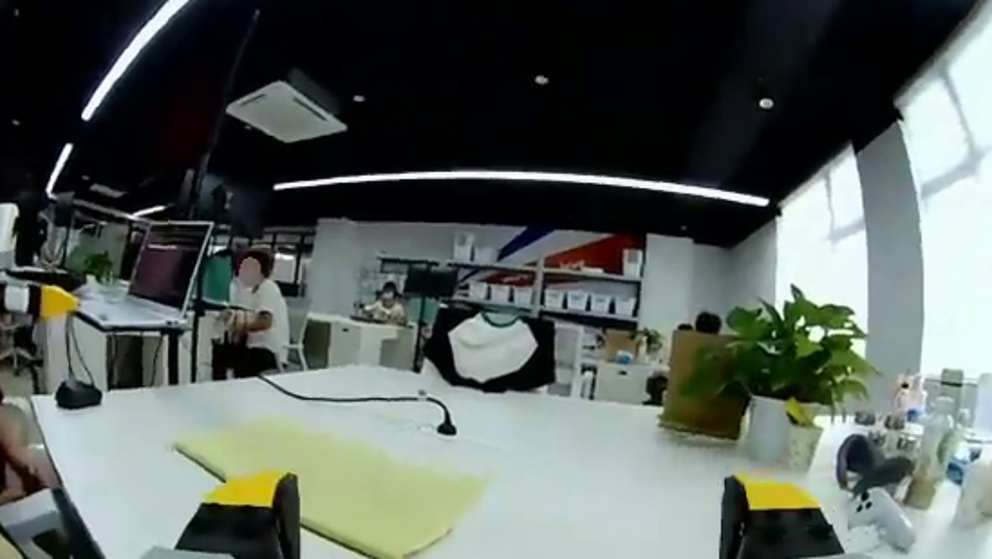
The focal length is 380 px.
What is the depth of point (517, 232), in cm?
563.7
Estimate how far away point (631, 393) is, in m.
2.89
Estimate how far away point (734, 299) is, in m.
4.79
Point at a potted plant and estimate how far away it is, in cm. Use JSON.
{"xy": [790, 359], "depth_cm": 58.3}
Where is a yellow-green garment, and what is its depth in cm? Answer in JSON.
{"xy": [373, 503], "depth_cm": 35.9}
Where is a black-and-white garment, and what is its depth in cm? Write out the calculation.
Pixel: (481, 350)
Edges: (428, 343), (553, 360)
Span in the image = √((553 − 428)² + (360 − 343)²) = 126 px
Physical span ≈ 45.6 cm
Distance from the camera = focal length × physical span / span in the image = 380 × 45.6 / 126 = 137.5 cm
